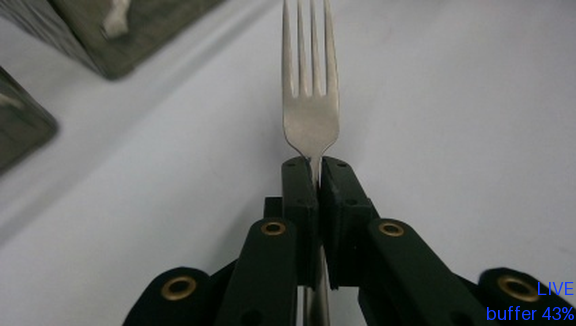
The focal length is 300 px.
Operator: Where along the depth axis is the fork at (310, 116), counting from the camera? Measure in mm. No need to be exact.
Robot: 126 mm
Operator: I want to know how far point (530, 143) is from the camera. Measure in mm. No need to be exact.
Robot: 151 mm
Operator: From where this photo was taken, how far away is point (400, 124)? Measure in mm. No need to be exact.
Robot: 156 mm
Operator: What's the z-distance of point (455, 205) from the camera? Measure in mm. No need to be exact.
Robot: 134 mm
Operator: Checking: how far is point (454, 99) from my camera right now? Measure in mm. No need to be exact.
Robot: 165 mm
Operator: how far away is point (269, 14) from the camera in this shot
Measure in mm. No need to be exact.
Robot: 202 mm
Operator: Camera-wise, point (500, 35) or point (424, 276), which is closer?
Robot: point (424, 276)
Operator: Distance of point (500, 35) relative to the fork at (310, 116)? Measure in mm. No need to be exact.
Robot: 159 mm
